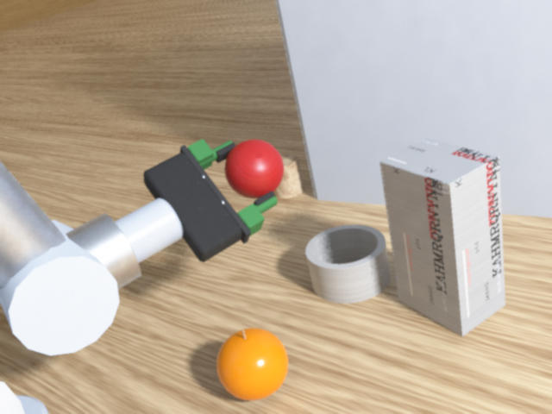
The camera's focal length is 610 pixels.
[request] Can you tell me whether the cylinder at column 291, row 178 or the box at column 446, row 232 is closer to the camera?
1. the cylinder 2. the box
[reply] 2
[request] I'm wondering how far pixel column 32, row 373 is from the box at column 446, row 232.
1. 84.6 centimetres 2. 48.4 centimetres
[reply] 2
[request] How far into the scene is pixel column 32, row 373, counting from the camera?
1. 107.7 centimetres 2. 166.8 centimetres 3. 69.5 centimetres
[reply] 3
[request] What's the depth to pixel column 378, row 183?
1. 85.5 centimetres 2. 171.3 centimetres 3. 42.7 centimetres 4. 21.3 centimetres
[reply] 1
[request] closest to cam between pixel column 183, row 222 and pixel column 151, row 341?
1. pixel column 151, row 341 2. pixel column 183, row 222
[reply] 2
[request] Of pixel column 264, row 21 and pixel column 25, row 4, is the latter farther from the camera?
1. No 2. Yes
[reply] 2
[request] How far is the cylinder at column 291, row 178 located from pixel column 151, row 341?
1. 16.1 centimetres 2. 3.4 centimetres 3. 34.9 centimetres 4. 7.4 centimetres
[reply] 3
